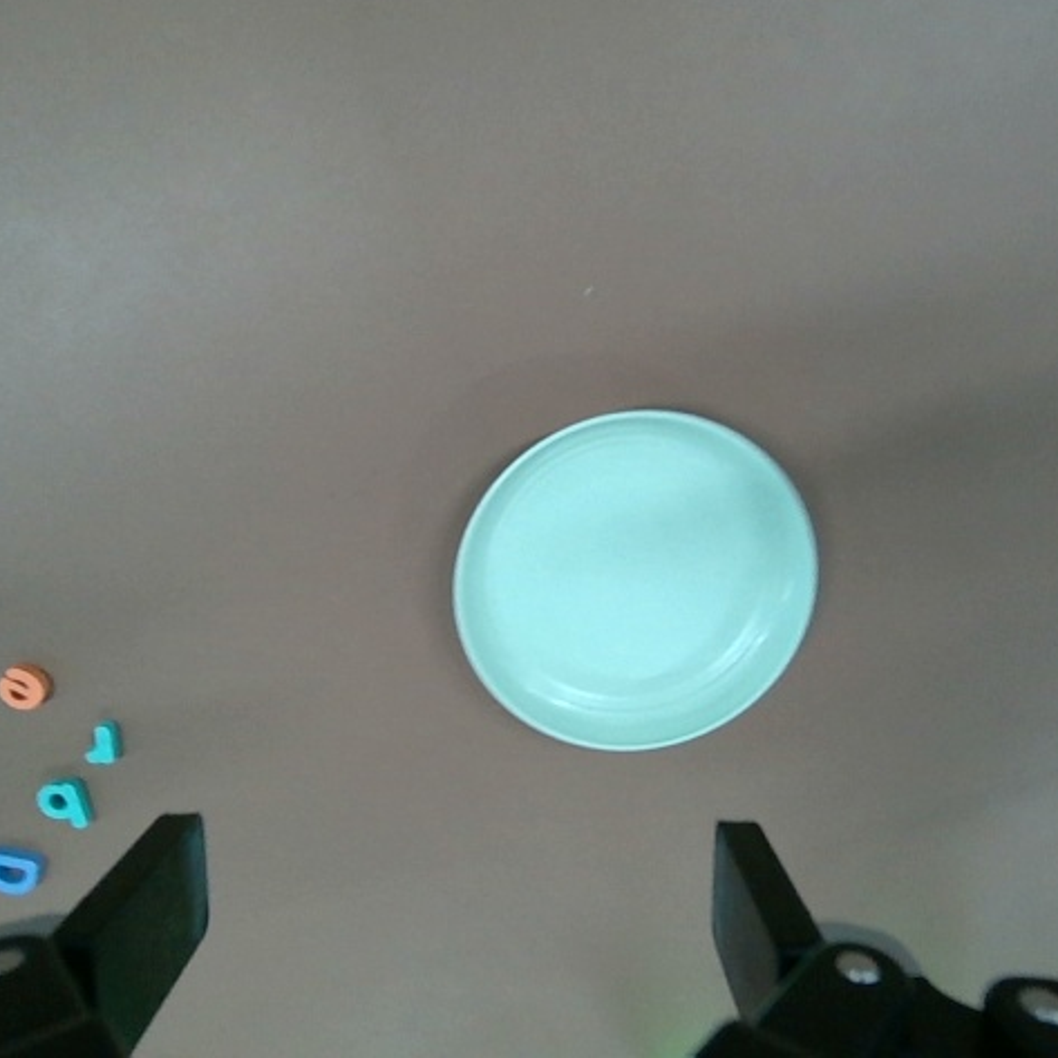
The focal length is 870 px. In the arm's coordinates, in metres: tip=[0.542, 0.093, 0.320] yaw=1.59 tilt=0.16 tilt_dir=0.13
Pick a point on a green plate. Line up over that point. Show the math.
Green plate: at (636, 580)
Going straight down, the gripper lands at: (487, 474)
Offset right in the image ≈ 0.084 m
Offset up in the image ≈ -0.063 m
Image right, in the arm's axes = (cos(yaw), sin(yaw)) = (cos(1.59), sin(1.59)) = (-0.019, 1.000)
Image up, in the arm's axes = (-sin(yaw), cos(yaw)) = (-1.000, -0.019)
Move = offset right · image right + offset up · image up = 0.084 · (-0.019, 1.000) + (-0.063) · (-1.000, -0.019) = (0.061, 0.085) m
Target = tip + move = (0.542, 0.093) + (0.061, 0.085) = (0.603, 0.178) m
Length of the move = √(0.061² + 0.085²) = 0.105 m
Lined up already (within 0.02 m)? 0.105 ≥ 0.02, so no
